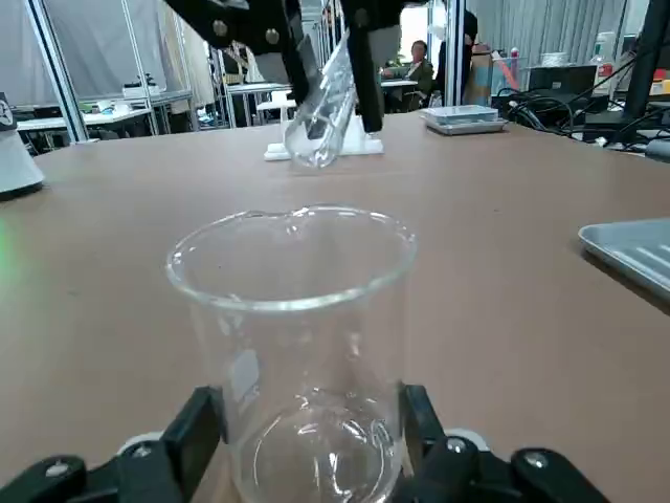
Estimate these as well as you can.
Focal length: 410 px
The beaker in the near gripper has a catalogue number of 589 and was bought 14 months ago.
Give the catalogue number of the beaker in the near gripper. The beaker's catalogue number is 589.
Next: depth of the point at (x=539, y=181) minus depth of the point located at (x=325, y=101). 26.9 cm
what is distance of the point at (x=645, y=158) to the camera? 57.2 cm
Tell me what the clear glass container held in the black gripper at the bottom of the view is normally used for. It is normally used for holding, mixing or pouring liquids.
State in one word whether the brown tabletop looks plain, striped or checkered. Plain
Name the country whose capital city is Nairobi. Nairobi is the capital of Kenya.
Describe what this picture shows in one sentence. A black gripper holds a clear glass beaker at a brown table while another black gripper holds a clear glass vessel further back, with a cluttered workspace behind them.
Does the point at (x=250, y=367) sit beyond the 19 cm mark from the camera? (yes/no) no
